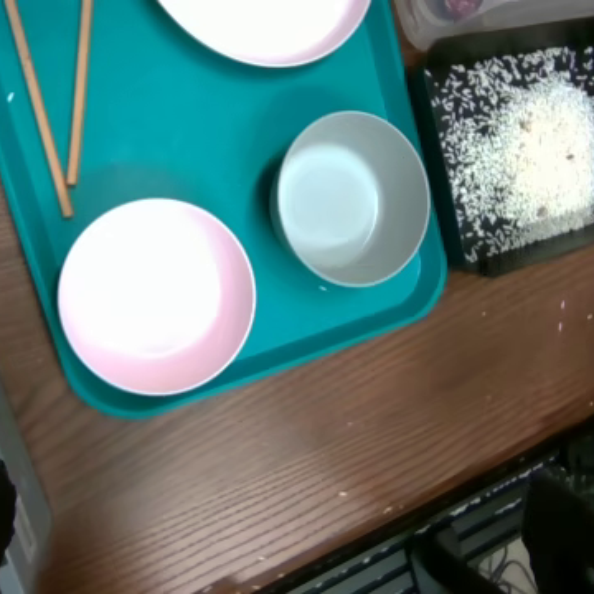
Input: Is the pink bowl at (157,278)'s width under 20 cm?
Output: Yes.
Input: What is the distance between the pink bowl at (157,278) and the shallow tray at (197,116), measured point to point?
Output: 12.1 cm.
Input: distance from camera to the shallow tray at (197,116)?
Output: 37.7 cm.
